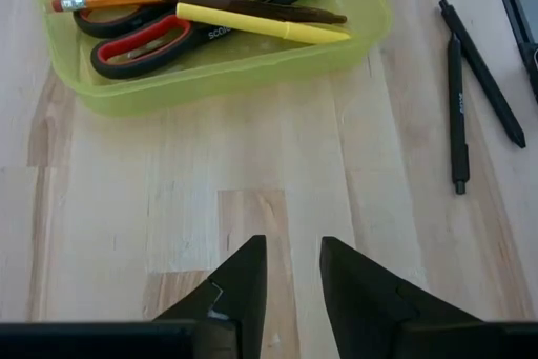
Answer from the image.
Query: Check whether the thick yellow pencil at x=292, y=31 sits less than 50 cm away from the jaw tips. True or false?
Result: true
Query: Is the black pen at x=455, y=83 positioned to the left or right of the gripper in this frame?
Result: Easy: right.
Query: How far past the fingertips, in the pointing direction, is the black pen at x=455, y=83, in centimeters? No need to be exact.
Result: Looks like 19 cm.
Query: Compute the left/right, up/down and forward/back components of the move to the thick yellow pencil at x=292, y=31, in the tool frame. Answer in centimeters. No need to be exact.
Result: Move the gripper 1 cm to the right, 8 cm up and 17 cm forward.
